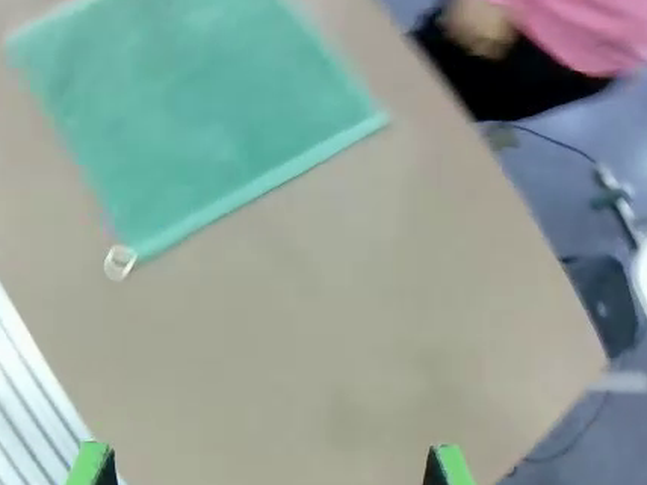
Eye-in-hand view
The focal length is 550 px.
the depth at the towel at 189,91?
The camera is 59.7 centimetres from the towel at 189,91.
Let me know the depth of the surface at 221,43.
That's 62.4 centimetres.
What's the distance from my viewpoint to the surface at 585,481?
Approximately 167.3 centimetres.
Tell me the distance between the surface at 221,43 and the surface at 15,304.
Around 38.0 centimetres, point to point.
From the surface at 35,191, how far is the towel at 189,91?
It's about 20.5 centimetres.
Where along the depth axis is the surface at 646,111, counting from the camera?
The surface at 646,111 sits about 219.2 centimetres away.
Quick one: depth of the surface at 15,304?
I'd estimate 48.9 centimetres.
